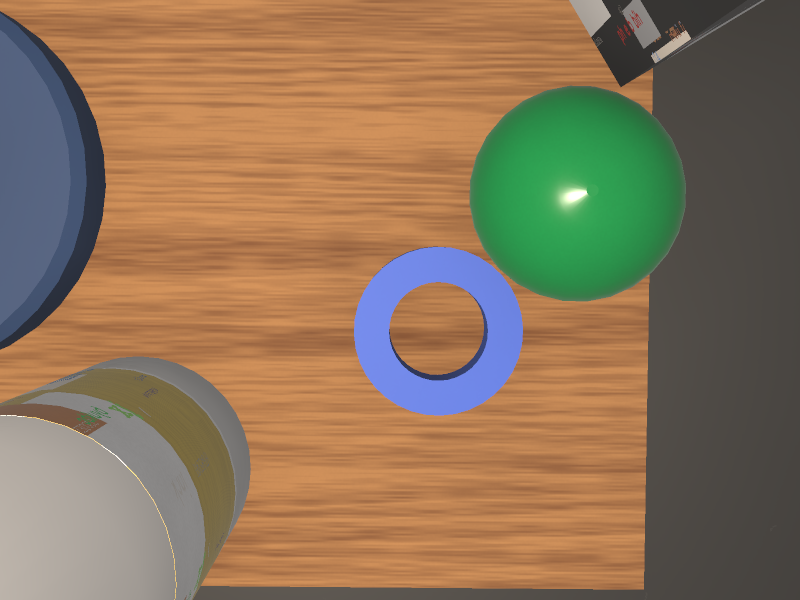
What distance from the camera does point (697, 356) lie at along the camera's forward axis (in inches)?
17.47

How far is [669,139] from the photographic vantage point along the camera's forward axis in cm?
39.3

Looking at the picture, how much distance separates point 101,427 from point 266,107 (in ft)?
0.539

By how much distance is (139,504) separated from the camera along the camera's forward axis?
0.283 metres

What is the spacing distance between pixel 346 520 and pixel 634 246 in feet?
0.461

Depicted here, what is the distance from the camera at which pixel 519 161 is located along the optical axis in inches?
15.03

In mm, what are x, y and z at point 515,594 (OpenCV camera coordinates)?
(39, 101, 447)

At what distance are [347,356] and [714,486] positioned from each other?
132 millimetres

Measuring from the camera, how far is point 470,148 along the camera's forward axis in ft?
1.443

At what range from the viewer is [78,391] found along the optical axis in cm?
34.2

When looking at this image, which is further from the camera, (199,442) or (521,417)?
(521,417)

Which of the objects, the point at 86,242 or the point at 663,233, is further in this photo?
the point at 86,242

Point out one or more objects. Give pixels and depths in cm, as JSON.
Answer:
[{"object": "ball", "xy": [577, 193], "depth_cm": 37.4}]

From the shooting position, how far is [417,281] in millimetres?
423

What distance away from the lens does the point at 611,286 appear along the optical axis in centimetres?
39.3

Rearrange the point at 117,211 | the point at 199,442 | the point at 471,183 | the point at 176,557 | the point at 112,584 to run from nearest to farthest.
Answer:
the point at 112,584, the point at 176,557, the point at 199,442, the point at 471,183, the point at 117,211

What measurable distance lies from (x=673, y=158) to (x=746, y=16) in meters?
0.080

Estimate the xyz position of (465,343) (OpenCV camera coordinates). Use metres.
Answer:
(0.022, 0.015, 0.443)
